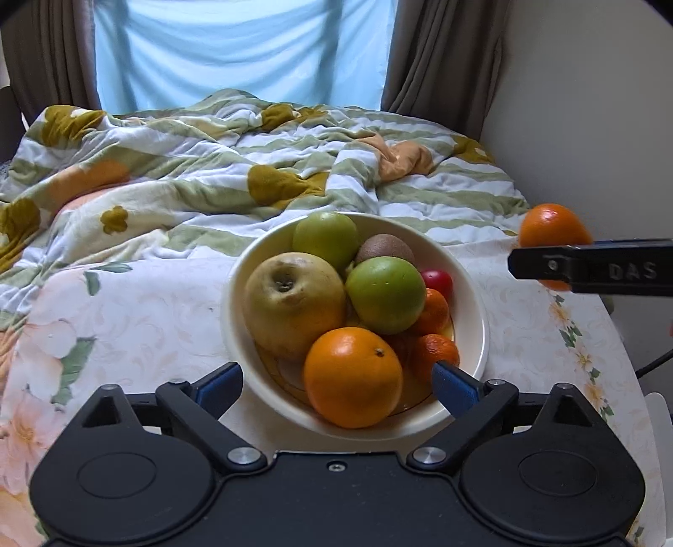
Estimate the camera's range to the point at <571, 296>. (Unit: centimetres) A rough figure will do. 30cm from the camera.
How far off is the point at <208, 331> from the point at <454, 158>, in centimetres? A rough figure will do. It's about 90cm.
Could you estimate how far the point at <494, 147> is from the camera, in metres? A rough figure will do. 1.07m or so.
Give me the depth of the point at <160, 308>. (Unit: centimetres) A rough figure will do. It's 23cm away.
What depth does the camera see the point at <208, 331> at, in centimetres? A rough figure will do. Depth: 23cm.
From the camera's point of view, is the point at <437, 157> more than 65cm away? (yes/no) Yes.
